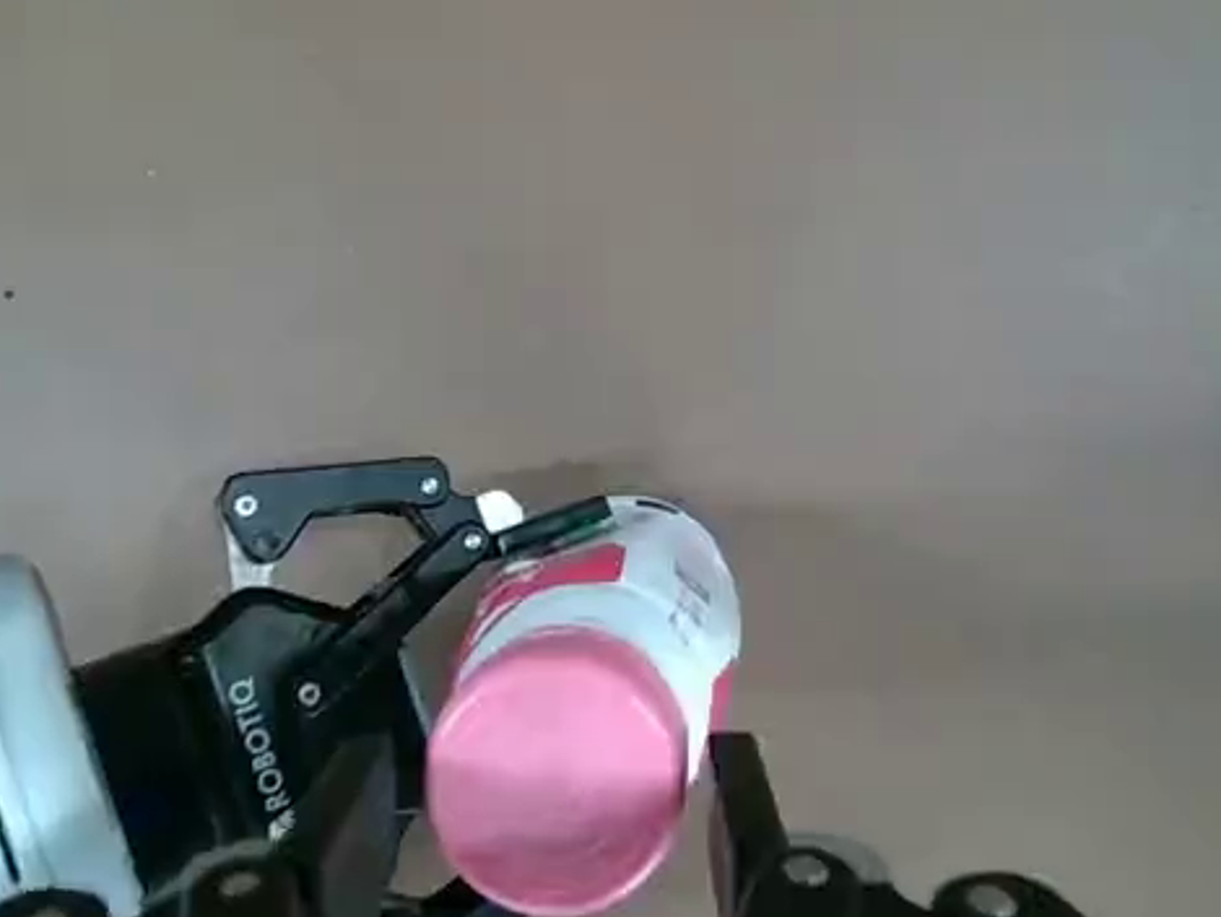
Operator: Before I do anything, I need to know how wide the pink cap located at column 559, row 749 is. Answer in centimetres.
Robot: 3.7cm
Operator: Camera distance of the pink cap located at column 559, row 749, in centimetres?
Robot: 14.5cm
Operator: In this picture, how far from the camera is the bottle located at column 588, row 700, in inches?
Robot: 5.7in
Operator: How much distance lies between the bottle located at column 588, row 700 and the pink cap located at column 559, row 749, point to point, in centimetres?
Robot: 0.8cm
